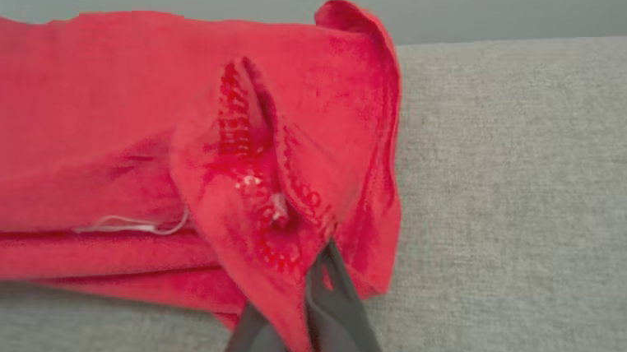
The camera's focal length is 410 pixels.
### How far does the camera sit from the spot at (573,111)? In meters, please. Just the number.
0.183

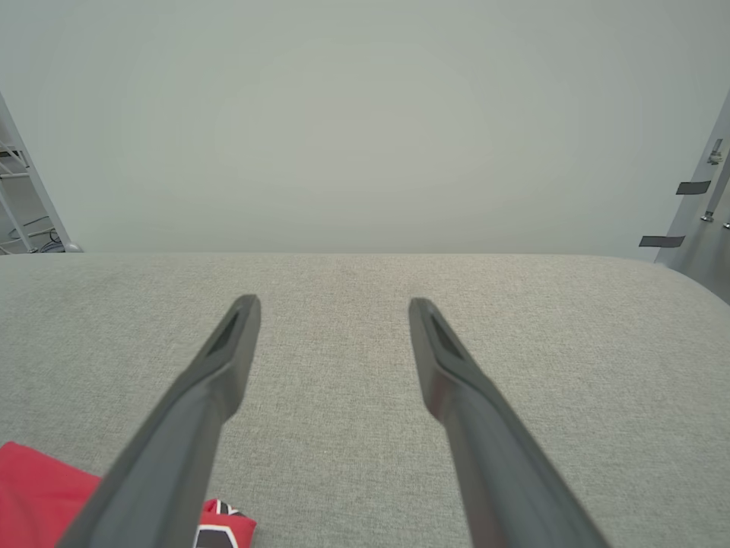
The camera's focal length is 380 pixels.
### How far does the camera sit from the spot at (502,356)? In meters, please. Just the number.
0.324

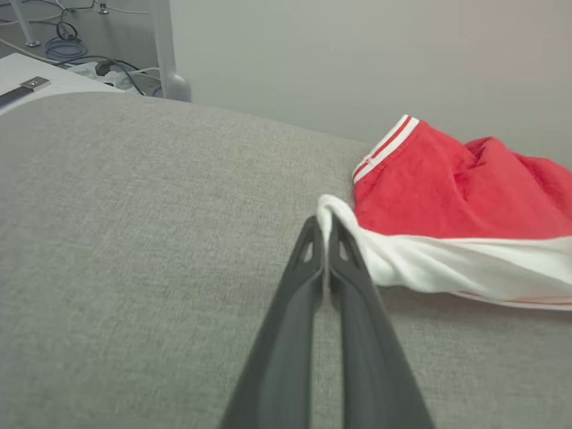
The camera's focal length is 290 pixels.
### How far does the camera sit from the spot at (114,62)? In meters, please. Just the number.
0.869

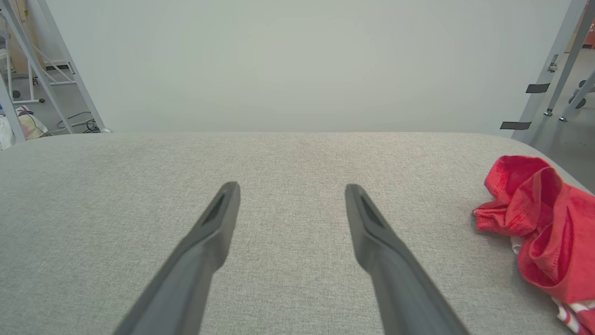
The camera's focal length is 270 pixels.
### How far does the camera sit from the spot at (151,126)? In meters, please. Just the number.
0.801

